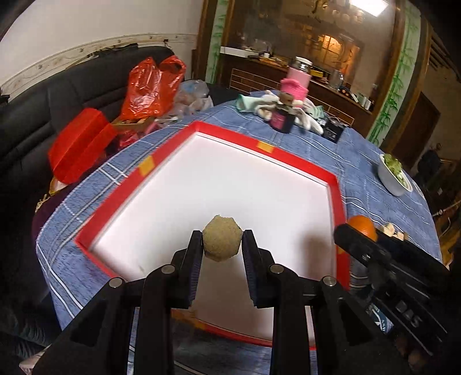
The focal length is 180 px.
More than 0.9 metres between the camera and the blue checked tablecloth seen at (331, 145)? No.
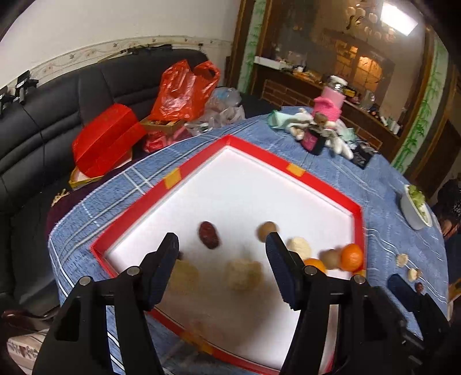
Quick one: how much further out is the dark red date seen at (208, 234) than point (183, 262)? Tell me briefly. The dark red date seen at (208, 234) is 0.030 metres farther back.
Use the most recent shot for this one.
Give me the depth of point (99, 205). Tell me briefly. Depth: 0.174 metres.
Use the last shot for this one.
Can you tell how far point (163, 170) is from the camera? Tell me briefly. The camera is 0.231 metres from point (163, 170).
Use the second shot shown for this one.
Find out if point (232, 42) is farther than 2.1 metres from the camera No.
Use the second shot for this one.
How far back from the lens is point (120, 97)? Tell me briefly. 0.771 metres.
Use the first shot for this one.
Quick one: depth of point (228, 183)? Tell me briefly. 0.234 metres, roughly.
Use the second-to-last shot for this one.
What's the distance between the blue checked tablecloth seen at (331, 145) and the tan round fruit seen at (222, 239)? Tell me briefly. Straight line: 0.412 metres.
